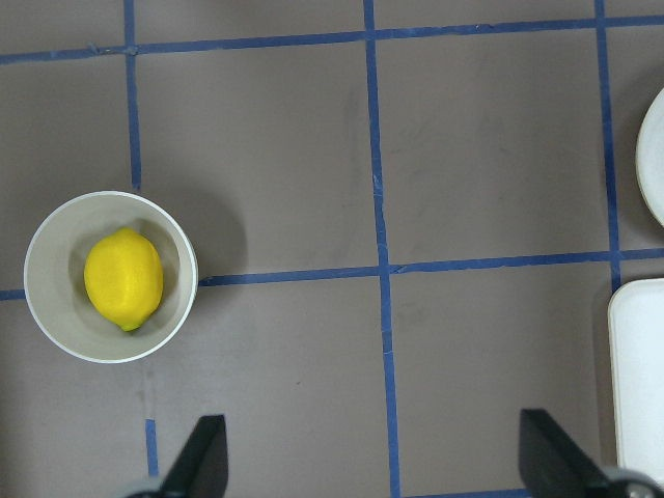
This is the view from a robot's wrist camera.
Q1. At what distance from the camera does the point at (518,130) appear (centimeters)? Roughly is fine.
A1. 49 cm

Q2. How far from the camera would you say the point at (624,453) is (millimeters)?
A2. 495 mm

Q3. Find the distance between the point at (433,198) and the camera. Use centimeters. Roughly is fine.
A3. 49 cm

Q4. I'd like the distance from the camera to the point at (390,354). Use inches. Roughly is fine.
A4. 19 in

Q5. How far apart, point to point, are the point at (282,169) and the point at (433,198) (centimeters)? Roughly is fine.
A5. 16 cm

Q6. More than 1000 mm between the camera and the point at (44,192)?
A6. no

